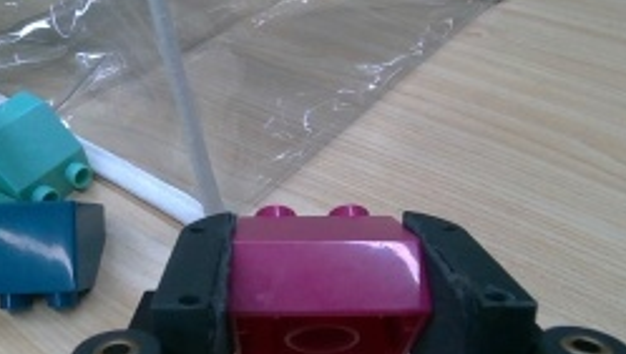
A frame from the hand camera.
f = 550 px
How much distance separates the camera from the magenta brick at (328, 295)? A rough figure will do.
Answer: 83 mm
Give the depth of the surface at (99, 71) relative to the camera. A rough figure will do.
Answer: 275 mm
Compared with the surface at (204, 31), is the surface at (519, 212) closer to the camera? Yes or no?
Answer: Yes
